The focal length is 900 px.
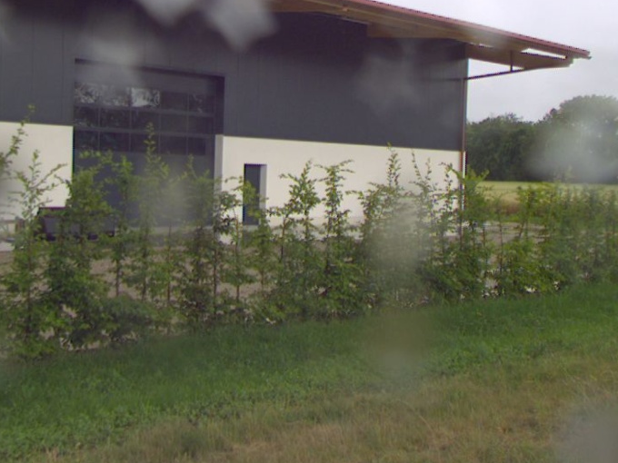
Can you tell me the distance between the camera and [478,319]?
11.3m

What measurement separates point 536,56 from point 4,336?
34.1 metres

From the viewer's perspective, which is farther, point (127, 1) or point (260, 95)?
point (260, 95)

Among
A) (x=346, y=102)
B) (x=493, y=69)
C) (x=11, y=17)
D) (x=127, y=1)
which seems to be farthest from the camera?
(x=493, y=69)

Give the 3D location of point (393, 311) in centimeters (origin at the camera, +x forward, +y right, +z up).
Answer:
(1083, 97, -91)

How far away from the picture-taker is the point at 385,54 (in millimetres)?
36521

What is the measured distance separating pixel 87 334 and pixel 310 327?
8.20ft

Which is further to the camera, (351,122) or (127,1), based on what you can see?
(351,122)

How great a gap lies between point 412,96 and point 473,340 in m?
28.7

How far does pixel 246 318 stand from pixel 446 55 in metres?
31.8

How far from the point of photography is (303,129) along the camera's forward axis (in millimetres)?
33325

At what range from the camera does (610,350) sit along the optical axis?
9.66 metres

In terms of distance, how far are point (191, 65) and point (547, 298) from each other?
19.0 metres

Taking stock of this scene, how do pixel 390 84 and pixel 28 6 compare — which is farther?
pixel 390 84

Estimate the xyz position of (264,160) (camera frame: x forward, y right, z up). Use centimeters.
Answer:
(3204, -159, 246)

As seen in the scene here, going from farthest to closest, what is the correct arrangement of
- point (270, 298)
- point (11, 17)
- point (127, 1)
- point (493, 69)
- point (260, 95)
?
point (493, 69), point (260, 95), point (127, 1), point (11, 17), point (270, 298)

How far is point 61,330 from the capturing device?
7948 mm

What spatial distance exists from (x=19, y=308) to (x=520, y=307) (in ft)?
23.0

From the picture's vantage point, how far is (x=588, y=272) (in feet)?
49.7

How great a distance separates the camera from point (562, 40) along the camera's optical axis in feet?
119

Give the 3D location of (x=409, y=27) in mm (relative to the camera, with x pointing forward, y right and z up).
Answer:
(34317, 3720, 7439)

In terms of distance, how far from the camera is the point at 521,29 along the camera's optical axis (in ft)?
112

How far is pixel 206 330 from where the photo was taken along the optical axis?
30.0ft
